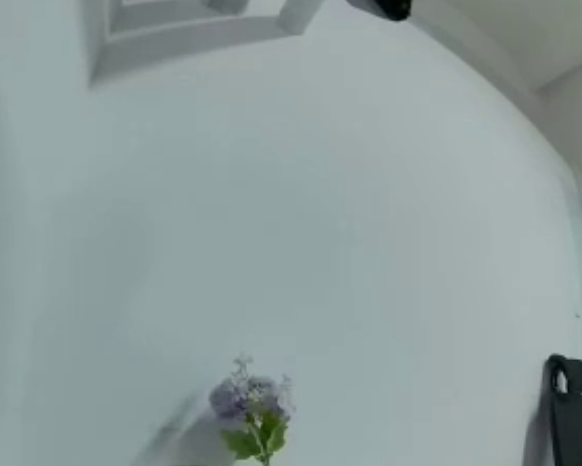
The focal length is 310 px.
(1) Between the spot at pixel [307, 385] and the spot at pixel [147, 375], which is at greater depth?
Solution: The spot at pixel [307, 385] is more distant.
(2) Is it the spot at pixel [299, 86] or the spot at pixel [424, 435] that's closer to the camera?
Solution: The spot at pixel [424, 435], I think.
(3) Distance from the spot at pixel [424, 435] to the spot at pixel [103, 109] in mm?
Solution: Around 1082mm.
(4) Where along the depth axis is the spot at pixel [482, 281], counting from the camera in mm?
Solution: 1001mm or so.
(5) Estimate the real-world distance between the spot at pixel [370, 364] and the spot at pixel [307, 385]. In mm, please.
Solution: 171mm or so.
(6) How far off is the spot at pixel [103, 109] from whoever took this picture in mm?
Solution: 604mm from the camera.
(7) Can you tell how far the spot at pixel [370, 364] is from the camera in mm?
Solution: I'd say 689mm.
